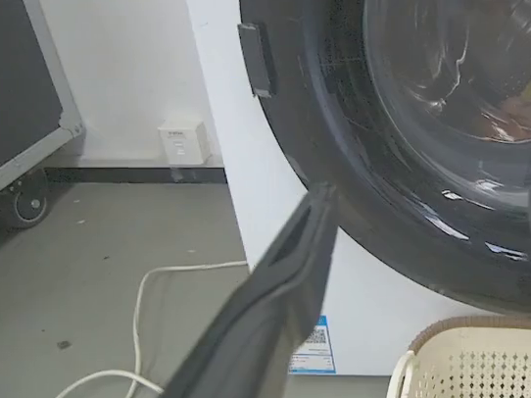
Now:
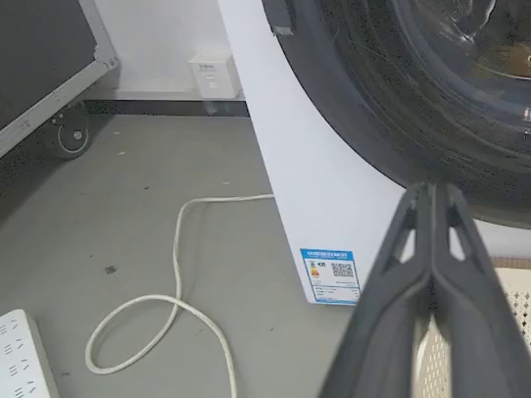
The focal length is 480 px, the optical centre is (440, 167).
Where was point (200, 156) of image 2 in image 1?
[164, 223]
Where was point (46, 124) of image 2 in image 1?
[3, 192]
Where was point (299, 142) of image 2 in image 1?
[274, 204]
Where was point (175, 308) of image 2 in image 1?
[134, 384]
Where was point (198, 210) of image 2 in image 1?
[160, 279]
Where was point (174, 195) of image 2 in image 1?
[136, 264]
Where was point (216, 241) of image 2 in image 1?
[178, 312]
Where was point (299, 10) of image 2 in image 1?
[280, 76]
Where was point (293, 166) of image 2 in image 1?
[267, 228]
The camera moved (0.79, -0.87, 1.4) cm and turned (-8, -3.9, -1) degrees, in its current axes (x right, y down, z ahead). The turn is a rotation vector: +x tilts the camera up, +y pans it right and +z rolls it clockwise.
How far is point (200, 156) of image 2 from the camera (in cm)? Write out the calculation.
Same point in image 1: (164, 223)
Lens distortion: small
Corrected for the turn = (164, 223) rotated by (8, 3.9, 1) degrees = (207, 151)
Shift in x = 207 - 200 = 7 px, too small to triangulate
Depth ~ 103.4 cm
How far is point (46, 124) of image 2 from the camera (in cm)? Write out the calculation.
Same point in image 1: (3, 192)
Lens distortion: too large to triangulate
Depth ~ 99.2 cm
